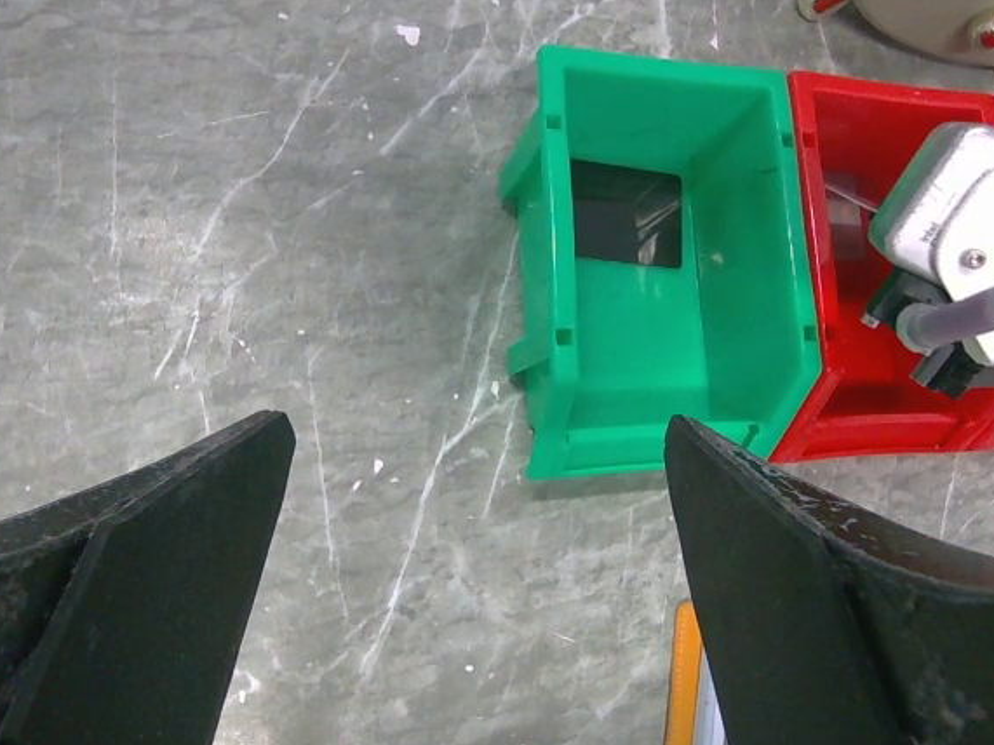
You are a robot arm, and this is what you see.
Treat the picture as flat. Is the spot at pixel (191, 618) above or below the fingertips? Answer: In the picture, the spot at pixel (191, 618) is below the fingertips.
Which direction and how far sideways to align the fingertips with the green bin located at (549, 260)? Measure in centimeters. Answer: About 1.5 centimeters to the right.
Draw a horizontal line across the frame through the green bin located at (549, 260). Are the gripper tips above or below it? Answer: In the frame, the gripper tips are below the green bin located at (549, 260).
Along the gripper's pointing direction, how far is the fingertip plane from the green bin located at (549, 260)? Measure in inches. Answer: Close to 4.7 inches.
